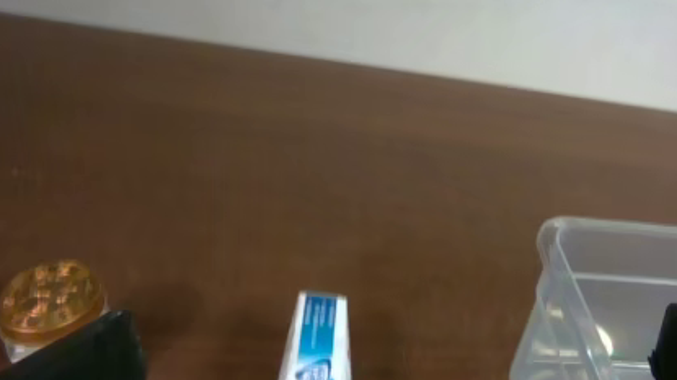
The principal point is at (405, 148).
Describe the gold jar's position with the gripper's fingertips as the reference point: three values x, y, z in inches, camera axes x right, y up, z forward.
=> -5.9, -1.2, 5.0
